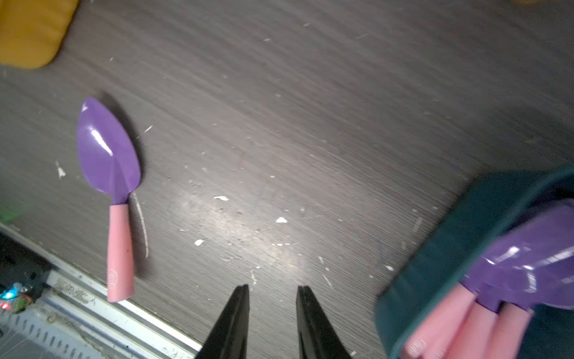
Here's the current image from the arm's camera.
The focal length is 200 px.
1. How far left or right should I steer the arm to line up with the purple-bladed small shovel at column 106, row 152? I need it in meters. Round it. Answer in JSON. Positive means right.
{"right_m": -0.19}
2. How far ahead, along the approach direction, is the purple-bladed small shovel at column 106, row 152 from the gripper fingers? I need it in meters. Round it. Answer in JSON.
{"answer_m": 0.15}
3. To aim at the purple-bladed small shovel at column 106, row 152, must I shift up or down in what my camera sees? Answer in JSON.
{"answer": "up"}
